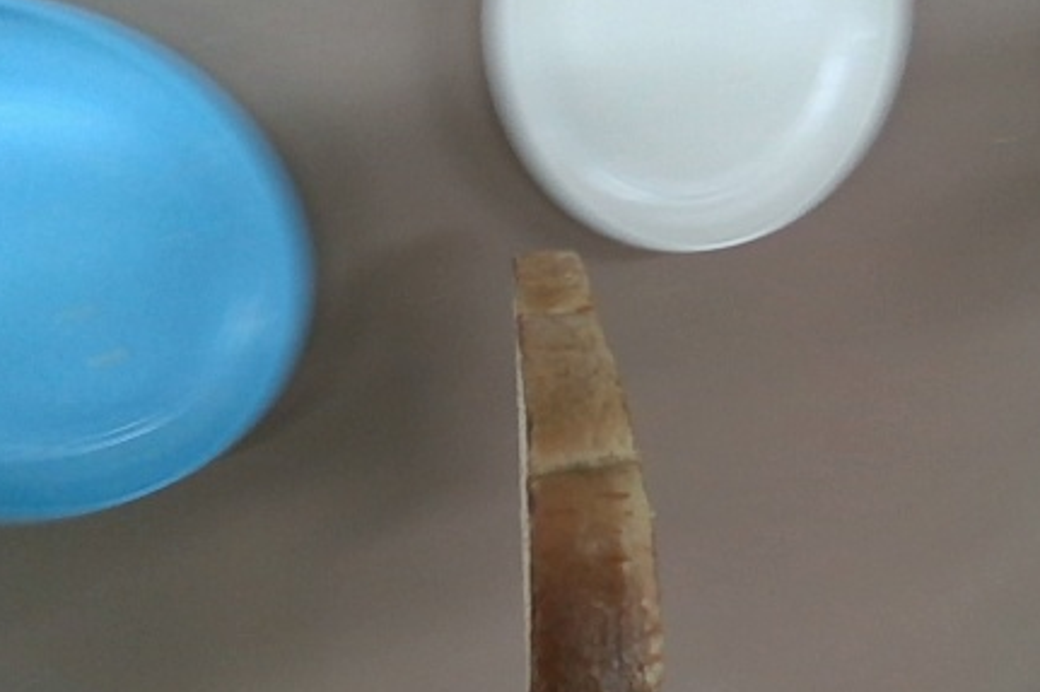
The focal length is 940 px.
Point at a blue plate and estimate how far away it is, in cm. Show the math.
Position in the image: (92, 247)
Endpoints: (90, 15), (90, 509)
Span in the image = 509 - 15 = 494 px
Real span ≈ 19.5 cm
Distance = focal length × real span / span in the image = 940 × 19.5 / 494 = 37.1 cm
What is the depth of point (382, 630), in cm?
49.1
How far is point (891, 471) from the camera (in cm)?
59.8
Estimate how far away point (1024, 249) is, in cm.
56.9
